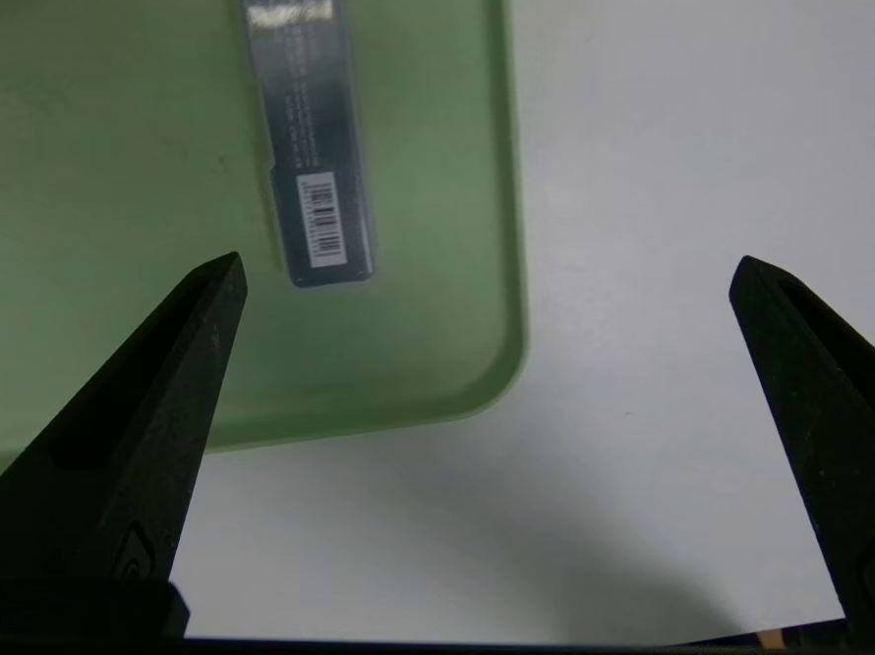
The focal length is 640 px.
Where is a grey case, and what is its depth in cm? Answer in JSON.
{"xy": [309, 144], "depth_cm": 22.4}
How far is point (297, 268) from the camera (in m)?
0.24
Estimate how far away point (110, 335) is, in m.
0.26
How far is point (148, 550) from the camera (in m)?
0.08
